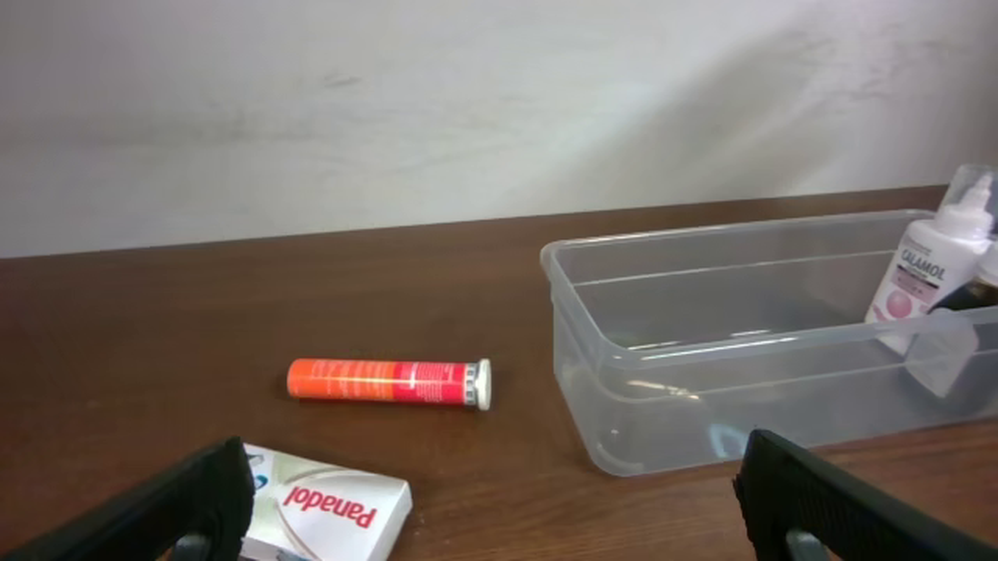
Judged from the camera's view, is the sentence 'the white spray bottle seen at x=944, y=242 is not on the gripper's right' false or true?
Answer:
false
As the wrist camera sees it, which direction, right or left, takes the gripper away from contact with the white spray bottle seen at x=944, y=242?
Answer:
left
